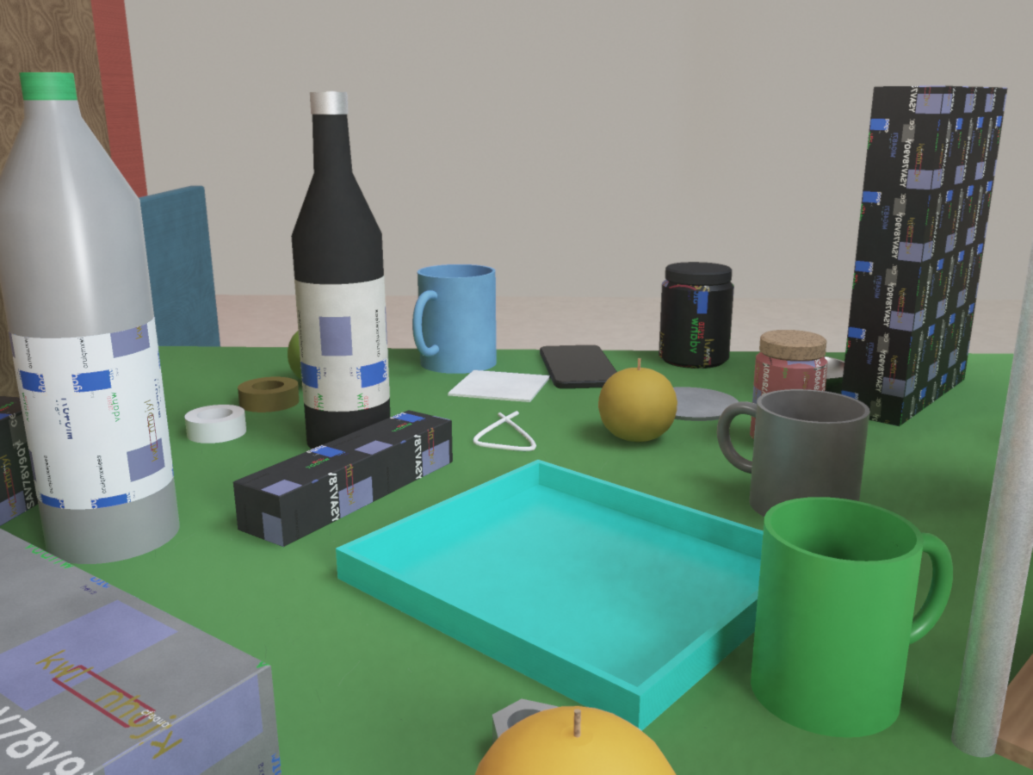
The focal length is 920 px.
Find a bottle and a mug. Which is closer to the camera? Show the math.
Bottle: at (339, 288), depth ≈ 75.8 cm
Mug: at (840, 612), depth ≈ 42.6 cm
Depths: 42.6 < 75.8
Closer: mug
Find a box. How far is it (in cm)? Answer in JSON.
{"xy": [341, 476], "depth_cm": 67.2}
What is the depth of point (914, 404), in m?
0.887
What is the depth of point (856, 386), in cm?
88.4
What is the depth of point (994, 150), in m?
0.925
